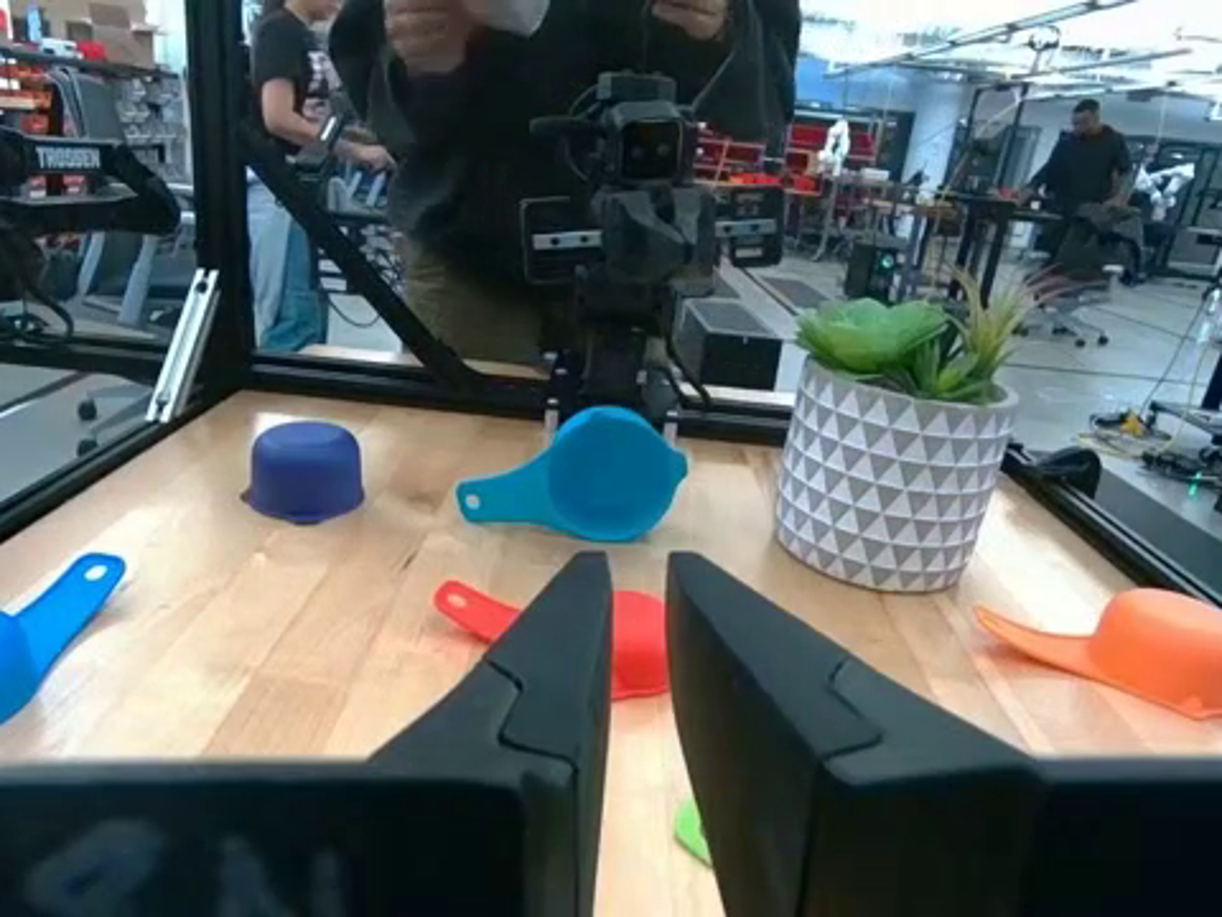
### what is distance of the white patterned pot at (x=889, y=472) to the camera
48.8 cm

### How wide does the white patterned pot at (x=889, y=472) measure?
12.6 cm

